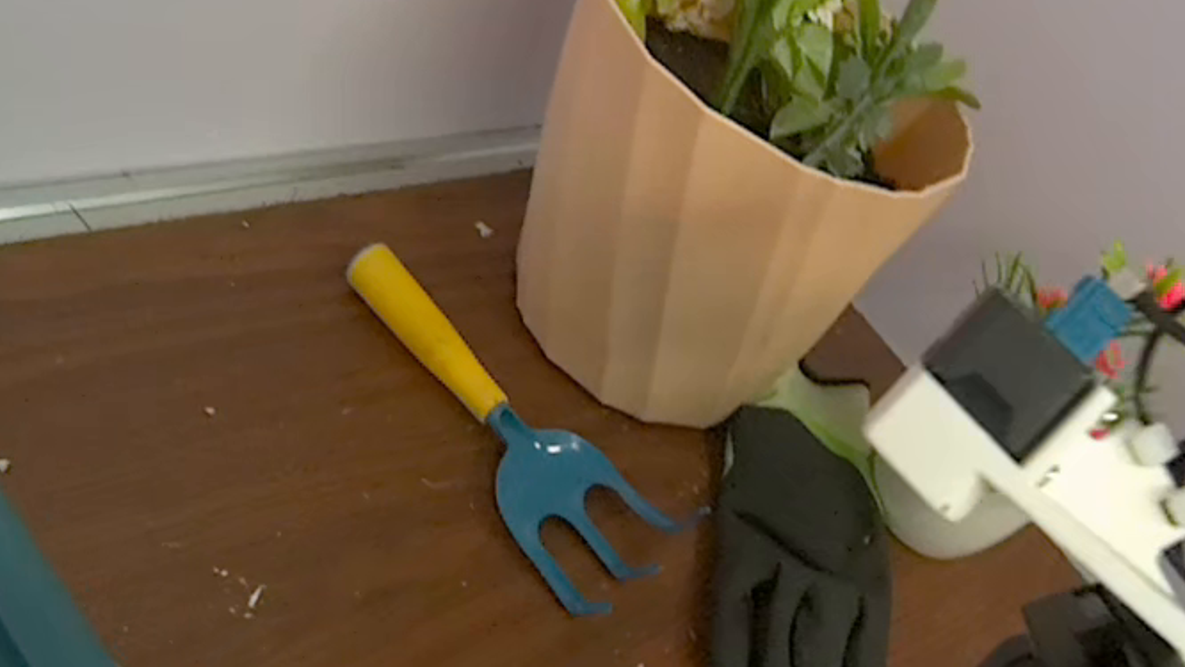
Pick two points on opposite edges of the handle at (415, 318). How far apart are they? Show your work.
Actual span ≈ 9.7 cm
Edge pixels: (357, 253), (496, 408)
Apparent span = √((496 − 357)² + (408 − 253)²) = 208 px
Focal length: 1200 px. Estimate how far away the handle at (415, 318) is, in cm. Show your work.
Depth = focal length × actual span ÷ apparent span = 1200 × 9.7 ÷ 208 = 56.0 cm
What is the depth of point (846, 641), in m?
0.573
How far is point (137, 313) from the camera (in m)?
0.523
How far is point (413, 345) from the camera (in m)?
0.571
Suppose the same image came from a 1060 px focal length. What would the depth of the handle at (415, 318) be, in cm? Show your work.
Depth = focal length × actual span ÷ apparent span = 1060 × 9.7 ÷ 208 = 49.4 cm
